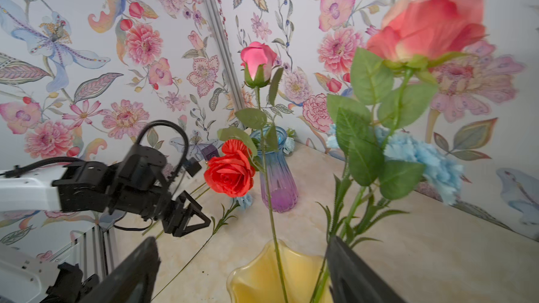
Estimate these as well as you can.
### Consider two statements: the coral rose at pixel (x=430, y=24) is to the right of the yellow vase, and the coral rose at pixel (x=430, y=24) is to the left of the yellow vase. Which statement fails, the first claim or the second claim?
The second claim.

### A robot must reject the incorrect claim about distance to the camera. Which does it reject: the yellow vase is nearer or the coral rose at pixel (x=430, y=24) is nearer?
The yellow vase is nearer.

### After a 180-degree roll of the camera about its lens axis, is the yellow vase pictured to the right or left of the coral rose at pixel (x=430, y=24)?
Right.

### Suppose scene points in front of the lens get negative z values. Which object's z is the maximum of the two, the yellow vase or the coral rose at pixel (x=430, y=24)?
The coral rose.

